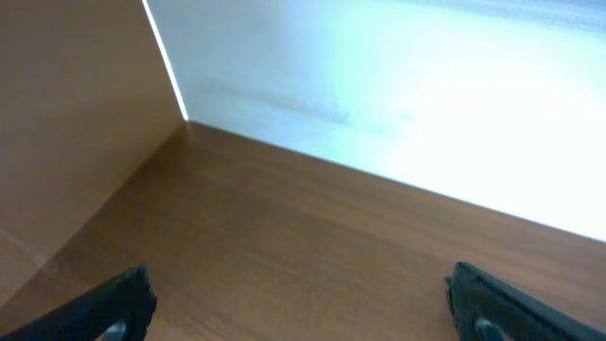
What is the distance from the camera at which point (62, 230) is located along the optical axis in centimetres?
55.2

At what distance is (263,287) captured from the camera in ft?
1.700

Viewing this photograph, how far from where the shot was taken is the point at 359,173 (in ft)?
2.249

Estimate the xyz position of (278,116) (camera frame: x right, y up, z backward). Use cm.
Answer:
(-5.4, 11.9, -67.4)

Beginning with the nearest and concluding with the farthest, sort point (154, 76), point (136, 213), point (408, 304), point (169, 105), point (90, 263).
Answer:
1. point (408, 304)
2. point (90, 263)
3. point (136, 213)
4. point (154, 76)
5. point (169, 105)

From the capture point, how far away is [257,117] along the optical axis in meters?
0.703

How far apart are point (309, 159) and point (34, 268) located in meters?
0.546

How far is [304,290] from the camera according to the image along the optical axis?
20.28 inches

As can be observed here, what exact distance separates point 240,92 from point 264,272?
37.6 cm

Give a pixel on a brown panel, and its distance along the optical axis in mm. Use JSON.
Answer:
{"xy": [77, 105], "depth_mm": 519}

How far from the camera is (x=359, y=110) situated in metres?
0.581

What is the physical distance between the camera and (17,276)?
19.57 inches

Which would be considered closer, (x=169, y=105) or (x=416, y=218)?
(x=416, y=218)

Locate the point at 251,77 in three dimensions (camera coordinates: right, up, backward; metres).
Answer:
(-0.106, 0.191, -0.622)

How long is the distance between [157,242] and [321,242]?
0.305 m

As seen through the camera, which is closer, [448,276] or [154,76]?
[448,276]

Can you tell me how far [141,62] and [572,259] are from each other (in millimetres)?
912

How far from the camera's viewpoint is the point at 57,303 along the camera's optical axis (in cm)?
49.4
